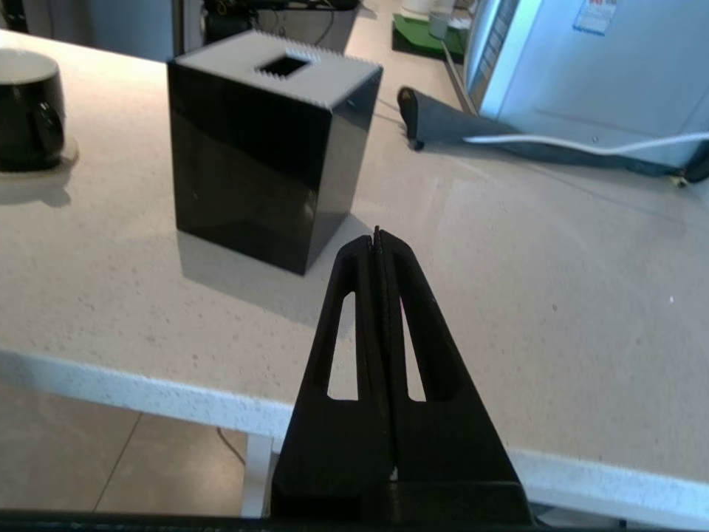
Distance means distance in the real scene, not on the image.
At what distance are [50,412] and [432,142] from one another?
118.5 cm

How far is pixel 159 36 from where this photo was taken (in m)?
1.740

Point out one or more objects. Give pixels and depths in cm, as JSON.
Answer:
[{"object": "black cup", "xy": [4, 104], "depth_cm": 39.5}]

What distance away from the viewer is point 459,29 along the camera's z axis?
1124 mm

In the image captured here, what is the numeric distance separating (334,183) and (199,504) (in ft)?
3.349

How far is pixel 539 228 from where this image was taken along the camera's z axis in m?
0.543

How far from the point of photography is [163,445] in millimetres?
1193

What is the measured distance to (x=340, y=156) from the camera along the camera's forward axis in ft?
1.229

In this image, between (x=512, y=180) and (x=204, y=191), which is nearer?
(x=204, y=191)

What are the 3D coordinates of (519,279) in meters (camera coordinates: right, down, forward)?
(0.158, 0.013, 0.465)

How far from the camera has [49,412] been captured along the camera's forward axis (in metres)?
1.200

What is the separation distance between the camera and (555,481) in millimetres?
344

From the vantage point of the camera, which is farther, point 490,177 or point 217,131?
point 490,177

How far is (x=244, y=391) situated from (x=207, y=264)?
126 millimetres

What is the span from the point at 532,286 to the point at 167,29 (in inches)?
69.57

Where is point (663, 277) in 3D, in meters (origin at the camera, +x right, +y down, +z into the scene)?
(0.330, 0.012, 0.521)

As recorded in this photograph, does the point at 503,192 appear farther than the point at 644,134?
No

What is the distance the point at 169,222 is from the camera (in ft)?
1.382
